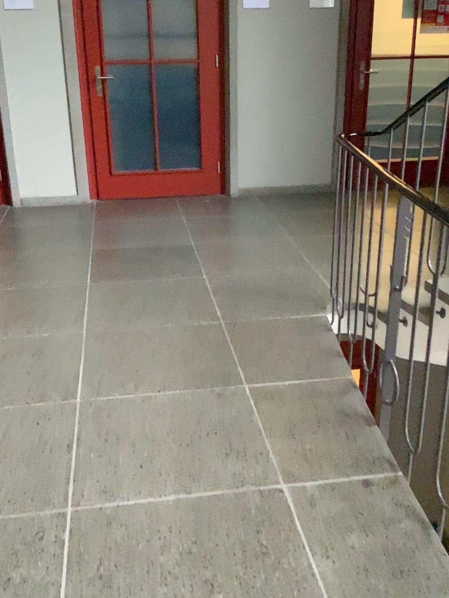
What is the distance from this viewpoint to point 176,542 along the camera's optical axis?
2.04m

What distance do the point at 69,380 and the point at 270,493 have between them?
1.11m

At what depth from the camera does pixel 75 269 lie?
4241 millimetres

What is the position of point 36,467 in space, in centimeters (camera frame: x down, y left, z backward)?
(58, 64, -238)

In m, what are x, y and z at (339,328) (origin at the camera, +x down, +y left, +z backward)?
(0.14, -0.54, -3.22)

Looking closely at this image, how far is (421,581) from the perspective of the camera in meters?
1.88

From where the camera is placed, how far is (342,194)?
3151mm

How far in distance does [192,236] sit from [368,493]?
2.95 meters

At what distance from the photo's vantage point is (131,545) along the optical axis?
6.64 ft

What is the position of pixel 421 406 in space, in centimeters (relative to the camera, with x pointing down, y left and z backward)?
(34, -62, -217)

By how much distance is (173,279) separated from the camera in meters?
4.08

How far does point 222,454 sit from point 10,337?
1.40m

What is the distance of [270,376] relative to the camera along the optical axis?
297 cm

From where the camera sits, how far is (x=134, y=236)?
4.88 m

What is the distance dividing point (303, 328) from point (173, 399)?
918 millimetres

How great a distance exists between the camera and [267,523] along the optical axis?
6.94 feet
